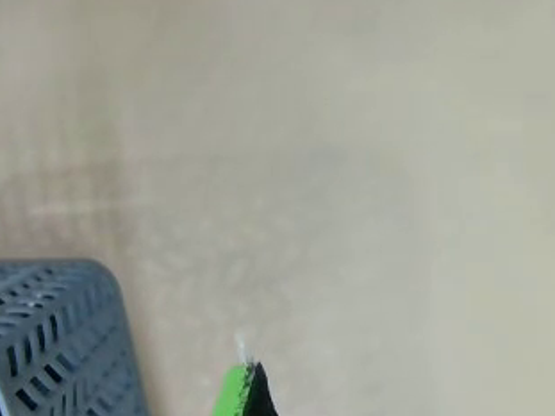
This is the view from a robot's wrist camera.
**Tell me how far it is between the spot at 211,159 and the spot at 145,174.
(A) 2.3 centimeters (B) 3.6 centimeters**
(B)

**Distance of the spot at 211,159 from the lens?
(A) 31.5 centimeters (B) 15.4 centimeters**
(A)

**How far is the spot at 143,156 from where the picture was taken?
(A) 19.7 centimeters (B) 32.2 centimeters**
(B)

**Distance of the spot at 261,166 from the lens?
(A) 18.5 centimeters (B) 31.1 centimeters**
(B)

**What's the depth to the spot at 145,174?
(A) 32.4 centimeters (B) 51.3 centimeters**
(A)

**Estimate how far from the lens the spot at 115,356 is.
(A) 15.0 centimeters (B) 32.7 centimeters**
(B)

**Range to the spot at 223,249?
(A) 19.4 centimeters (B) 32.5 centimeters**
(B)

